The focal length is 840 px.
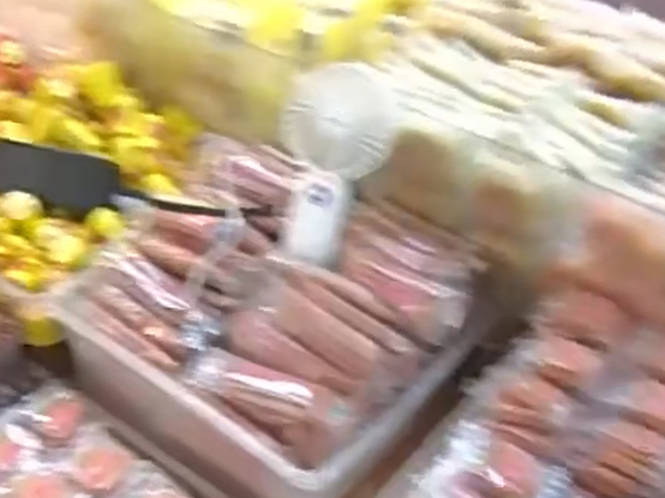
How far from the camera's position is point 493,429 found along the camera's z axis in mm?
613

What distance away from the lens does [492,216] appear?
75.3 centimetres

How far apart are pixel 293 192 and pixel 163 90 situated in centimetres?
26.4

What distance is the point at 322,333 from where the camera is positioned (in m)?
0.677

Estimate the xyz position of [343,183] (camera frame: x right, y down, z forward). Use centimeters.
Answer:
(0.7, -5.3, 74.3)

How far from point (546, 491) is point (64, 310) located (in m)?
0.406

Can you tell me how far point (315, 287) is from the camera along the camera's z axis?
0.679m

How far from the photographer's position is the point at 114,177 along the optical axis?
32.43 inches

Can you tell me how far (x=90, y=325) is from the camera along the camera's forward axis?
687 mm

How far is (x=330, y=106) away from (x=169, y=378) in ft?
0.860

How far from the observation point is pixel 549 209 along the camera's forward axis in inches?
28.67

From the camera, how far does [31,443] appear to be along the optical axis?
66.5 centimetres

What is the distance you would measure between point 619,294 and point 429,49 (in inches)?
15.52

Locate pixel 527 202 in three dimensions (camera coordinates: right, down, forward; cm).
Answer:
(15.5, -3.4, 73.6)

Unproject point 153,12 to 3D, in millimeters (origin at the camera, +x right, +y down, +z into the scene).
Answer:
(-189, -241, 901)

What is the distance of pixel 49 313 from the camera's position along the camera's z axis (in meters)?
0.697

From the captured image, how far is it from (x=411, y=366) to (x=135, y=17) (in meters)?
0.488
